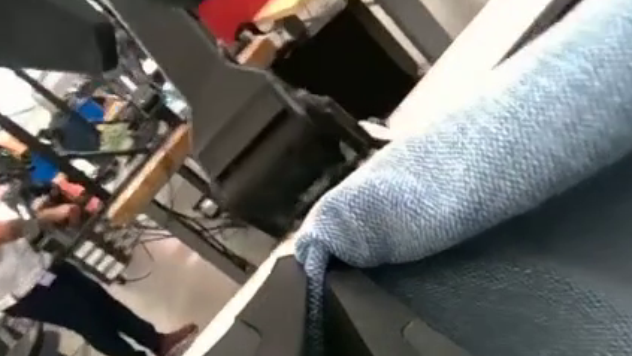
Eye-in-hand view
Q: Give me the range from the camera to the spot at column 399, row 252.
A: Roughly 0.098 meters
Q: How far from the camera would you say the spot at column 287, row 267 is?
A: Roughly 0.092 meters
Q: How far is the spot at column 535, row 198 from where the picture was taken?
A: Roughly 0.106 meters
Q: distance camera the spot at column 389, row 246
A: Roughly 0.097 meters
